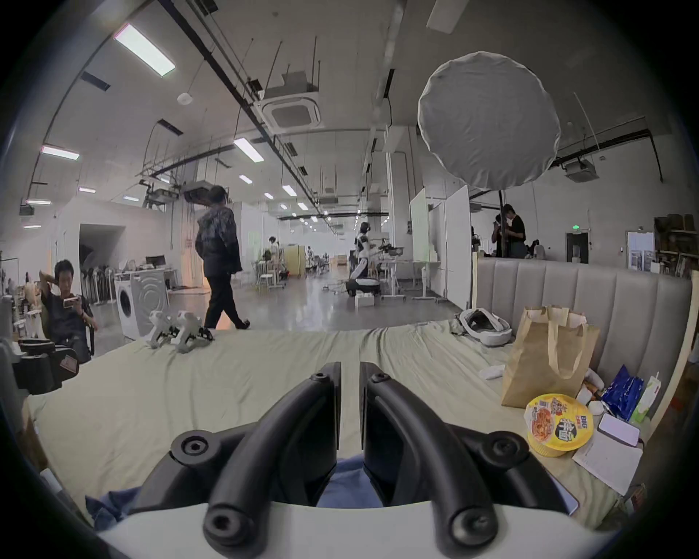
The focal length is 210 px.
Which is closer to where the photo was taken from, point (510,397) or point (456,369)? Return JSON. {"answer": "point (510,397)"}
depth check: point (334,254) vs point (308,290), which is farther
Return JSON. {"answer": "point (334,254)"}
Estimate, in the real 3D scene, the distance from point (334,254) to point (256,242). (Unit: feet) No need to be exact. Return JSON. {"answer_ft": 9}
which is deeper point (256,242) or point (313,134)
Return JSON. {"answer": "point (256,242)"}
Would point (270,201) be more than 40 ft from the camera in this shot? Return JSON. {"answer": false}
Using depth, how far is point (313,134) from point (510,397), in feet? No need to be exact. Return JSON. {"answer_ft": 24}
